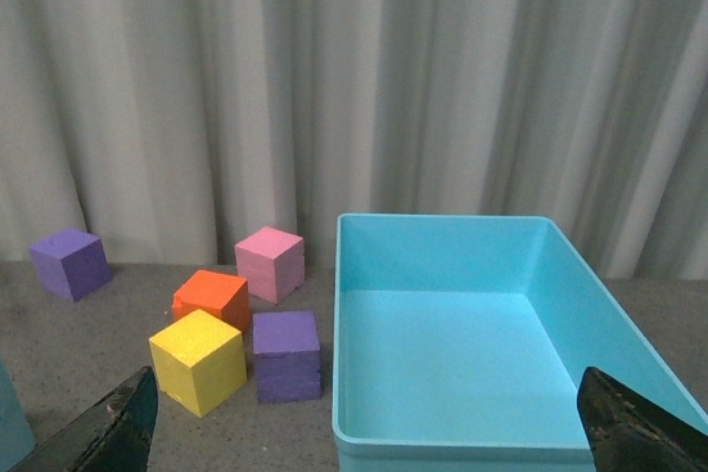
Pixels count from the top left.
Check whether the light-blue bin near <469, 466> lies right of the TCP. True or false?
true
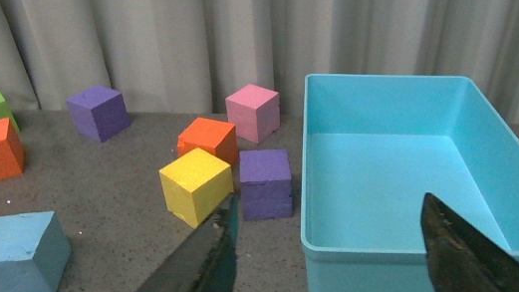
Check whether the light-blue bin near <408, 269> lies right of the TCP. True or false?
true
